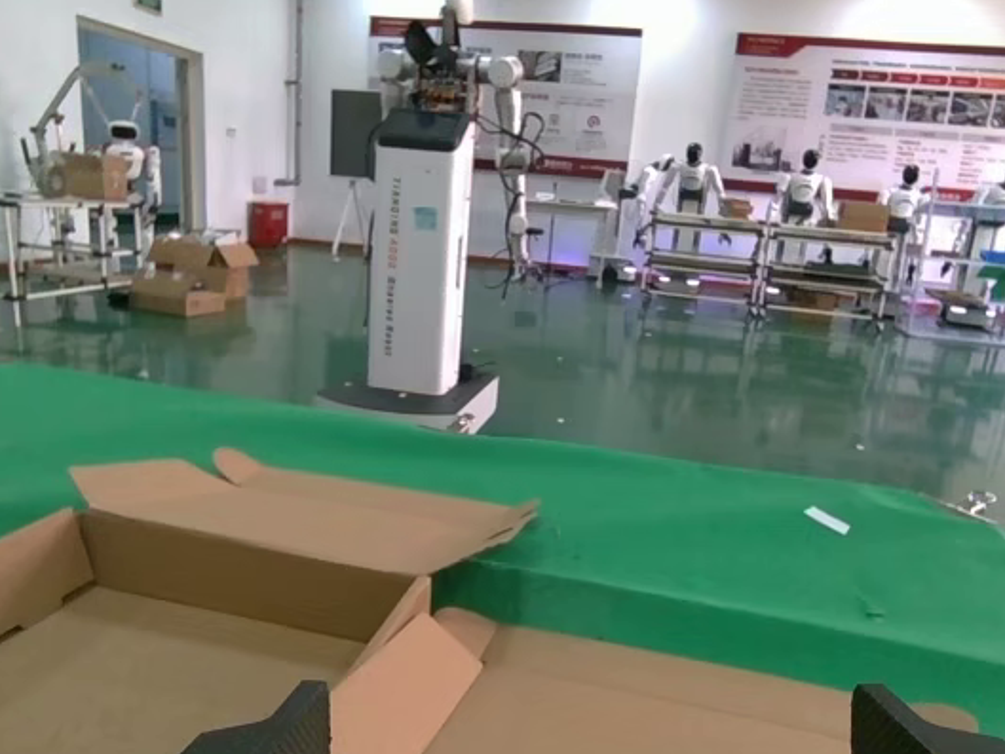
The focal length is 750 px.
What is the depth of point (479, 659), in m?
0.45
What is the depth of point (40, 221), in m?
4.76
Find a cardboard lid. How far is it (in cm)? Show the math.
Pixel: (363, 525)
Edge pixels: (71, 471), (498, 544)
Apparent size = sqrt((498 - 71)^2 + (544 - 471)^2) = 433 px
Physical size: about 32.7 cm
Depth = focal length * physical size / apparent size = 750 * 32.7 / 433 = 56.6 cm
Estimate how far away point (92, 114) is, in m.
5.25
